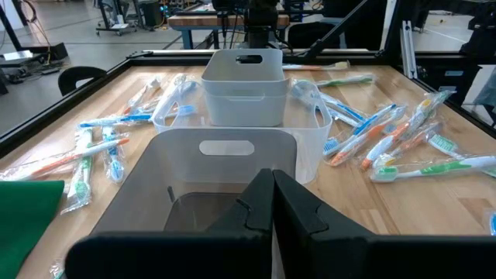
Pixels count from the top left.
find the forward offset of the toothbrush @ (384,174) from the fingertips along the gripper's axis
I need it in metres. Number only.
0.187
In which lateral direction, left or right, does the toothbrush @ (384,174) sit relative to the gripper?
right
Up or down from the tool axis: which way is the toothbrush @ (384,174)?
down
